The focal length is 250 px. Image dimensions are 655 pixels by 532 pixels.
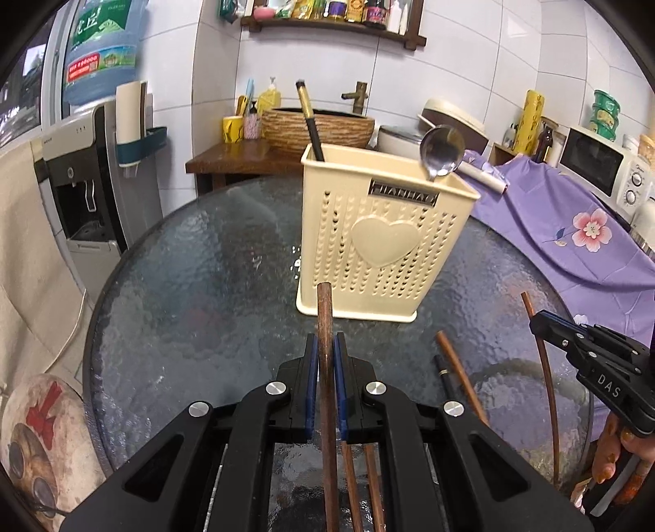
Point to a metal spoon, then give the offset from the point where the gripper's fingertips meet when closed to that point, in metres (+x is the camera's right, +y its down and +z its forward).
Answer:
(441, 151), offset (0.105, -0.148, 0.062)

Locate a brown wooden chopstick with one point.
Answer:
(325,327)

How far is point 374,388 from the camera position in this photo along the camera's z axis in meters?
0.077

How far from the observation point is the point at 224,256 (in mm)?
316

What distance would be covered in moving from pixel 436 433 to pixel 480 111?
1.373 meters

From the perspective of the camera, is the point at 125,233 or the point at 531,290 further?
the point at 125,233

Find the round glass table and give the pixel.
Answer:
(196, 286)

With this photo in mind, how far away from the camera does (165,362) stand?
0.188 metres

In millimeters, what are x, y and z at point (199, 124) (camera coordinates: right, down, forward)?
(-428, -506, 650)

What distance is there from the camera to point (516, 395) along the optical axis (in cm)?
19.6

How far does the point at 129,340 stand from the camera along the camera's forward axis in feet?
0.638

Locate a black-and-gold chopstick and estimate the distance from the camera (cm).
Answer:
(310,122), 19.1 cm

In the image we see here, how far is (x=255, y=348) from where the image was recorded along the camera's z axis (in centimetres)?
22.0

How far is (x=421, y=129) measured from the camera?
2.846ft

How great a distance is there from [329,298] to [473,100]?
1.300 m

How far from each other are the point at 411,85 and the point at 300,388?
121.5cm

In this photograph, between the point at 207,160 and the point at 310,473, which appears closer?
the point at 310,473

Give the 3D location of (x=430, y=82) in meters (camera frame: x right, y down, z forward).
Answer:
(0.462, -0.864, 0.810)

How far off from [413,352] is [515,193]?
2.632 ft

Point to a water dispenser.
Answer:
[85,180]

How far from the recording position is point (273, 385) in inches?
3.07

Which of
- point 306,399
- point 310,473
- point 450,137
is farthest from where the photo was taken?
point 450,137

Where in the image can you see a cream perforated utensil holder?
[378,237]
